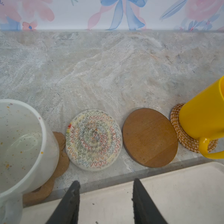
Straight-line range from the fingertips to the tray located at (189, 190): 205 millimeters.
